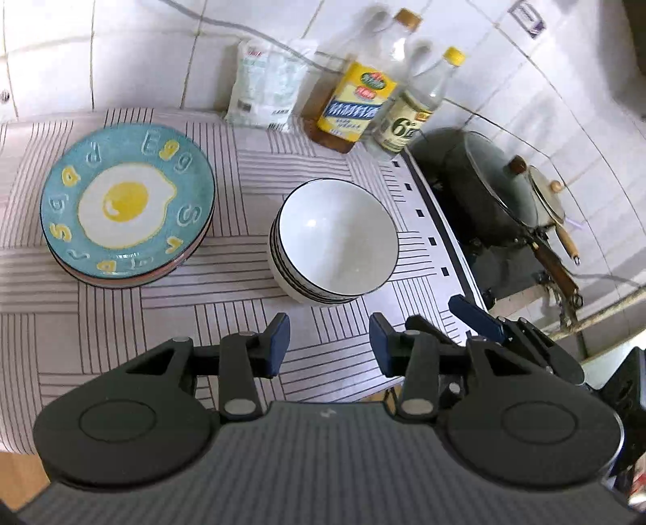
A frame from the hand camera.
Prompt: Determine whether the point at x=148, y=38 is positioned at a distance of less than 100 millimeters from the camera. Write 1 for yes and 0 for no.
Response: 0

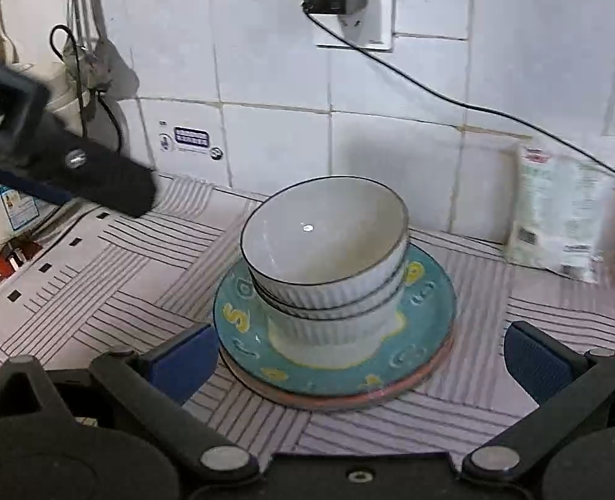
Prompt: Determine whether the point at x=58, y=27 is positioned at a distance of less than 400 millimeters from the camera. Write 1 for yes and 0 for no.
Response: 0

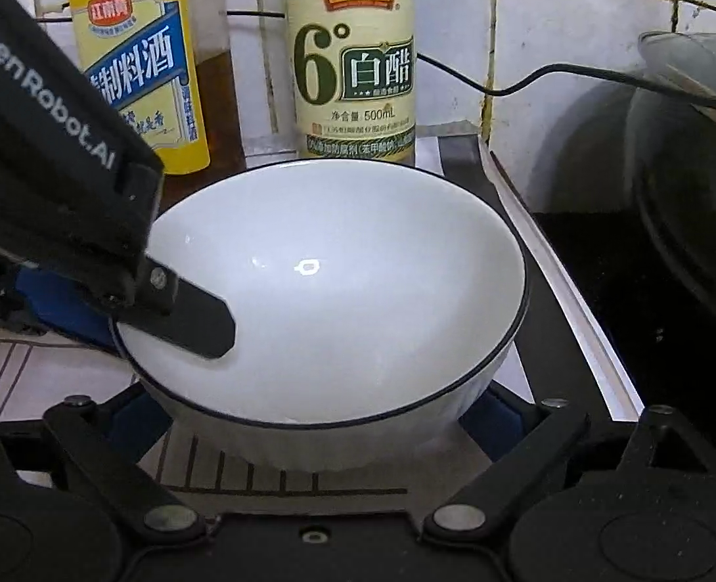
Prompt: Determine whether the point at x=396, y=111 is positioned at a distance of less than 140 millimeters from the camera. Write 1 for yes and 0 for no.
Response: 0

